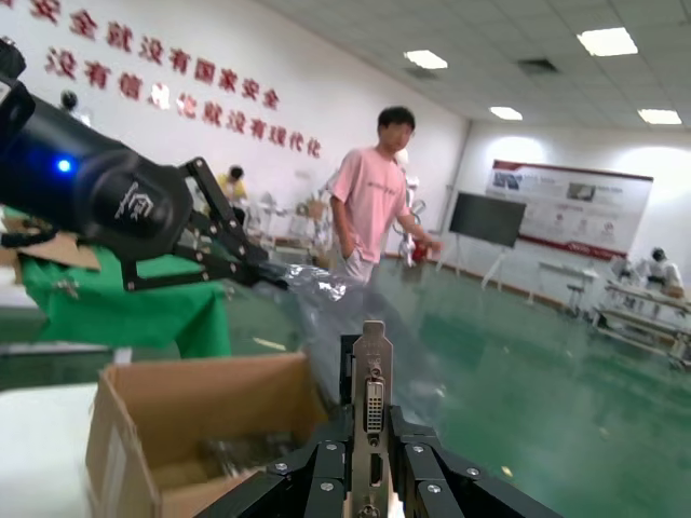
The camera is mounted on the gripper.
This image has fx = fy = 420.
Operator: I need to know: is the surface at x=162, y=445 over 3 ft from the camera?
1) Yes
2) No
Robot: 2
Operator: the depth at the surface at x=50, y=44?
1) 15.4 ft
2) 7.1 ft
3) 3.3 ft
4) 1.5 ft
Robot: 1
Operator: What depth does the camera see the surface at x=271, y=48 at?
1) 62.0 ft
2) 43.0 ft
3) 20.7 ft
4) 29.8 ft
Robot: 3
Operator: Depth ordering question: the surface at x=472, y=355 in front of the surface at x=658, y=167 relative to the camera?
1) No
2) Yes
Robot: 2
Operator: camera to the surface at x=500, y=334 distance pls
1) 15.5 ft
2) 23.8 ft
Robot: 1
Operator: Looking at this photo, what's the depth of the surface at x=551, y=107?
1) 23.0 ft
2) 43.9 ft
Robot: 1
